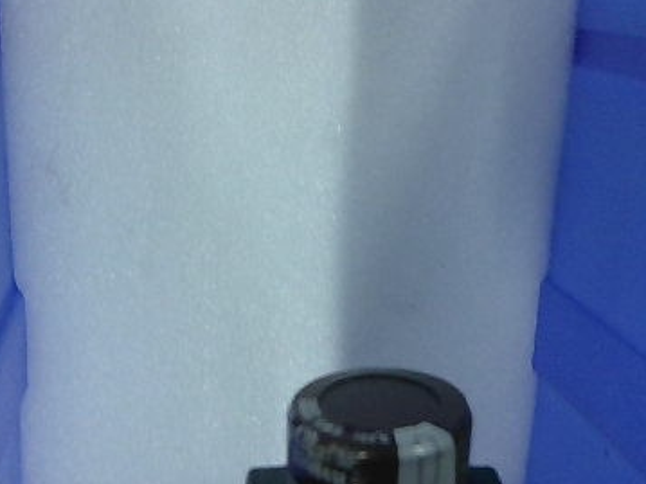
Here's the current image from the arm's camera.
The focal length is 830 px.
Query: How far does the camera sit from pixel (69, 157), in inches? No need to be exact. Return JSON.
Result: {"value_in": 10}
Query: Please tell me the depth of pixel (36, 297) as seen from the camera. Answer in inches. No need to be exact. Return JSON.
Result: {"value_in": 11}
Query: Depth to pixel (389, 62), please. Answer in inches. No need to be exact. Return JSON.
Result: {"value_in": 11}
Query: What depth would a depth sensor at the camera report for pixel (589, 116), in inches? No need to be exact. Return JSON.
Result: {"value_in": 11}
